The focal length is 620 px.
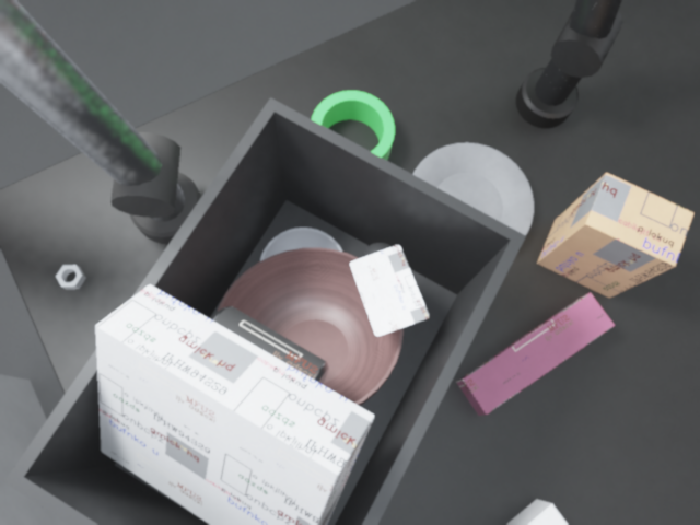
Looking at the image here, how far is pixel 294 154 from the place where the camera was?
0.63 m

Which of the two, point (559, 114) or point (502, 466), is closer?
point (502, 466)

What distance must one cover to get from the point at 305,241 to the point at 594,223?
1.059 ft

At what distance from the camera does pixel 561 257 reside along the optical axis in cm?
71.9

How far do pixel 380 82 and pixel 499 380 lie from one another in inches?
16.26

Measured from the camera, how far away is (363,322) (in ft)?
2.26

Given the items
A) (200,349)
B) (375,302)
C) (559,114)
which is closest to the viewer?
(200,349)

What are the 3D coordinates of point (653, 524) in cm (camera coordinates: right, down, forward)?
(33.7, 29.1, 69.0)

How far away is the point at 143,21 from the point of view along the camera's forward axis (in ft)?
5.85

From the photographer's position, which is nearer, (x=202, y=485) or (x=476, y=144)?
(x=202, y=485)

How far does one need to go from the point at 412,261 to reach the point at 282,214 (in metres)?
0.17

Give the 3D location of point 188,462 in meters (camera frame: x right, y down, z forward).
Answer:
(-0.130, 0.160, 0.499)

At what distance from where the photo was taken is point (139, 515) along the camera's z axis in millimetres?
545

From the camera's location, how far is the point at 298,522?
0.47m

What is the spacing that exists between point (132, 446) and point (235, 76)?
1.40m

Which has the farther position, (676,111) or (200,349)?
(676,111)

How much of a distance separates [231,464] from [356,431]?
0.339ft

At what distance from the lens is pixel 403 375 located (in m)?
0.72

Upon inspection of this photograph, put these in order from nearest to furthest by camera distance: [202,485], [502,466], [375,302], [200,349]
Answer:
[200,349] → [202,485] → [375,302] → [502,466]

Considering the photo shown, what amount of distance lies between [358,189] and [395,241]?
9.9 centimetres

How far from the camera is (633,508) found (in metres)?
0.69

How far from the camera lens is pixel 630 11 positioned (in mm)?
875

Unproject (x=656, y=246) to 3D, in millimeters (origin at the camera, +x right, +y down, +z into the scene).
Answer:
(308, -16, 622)
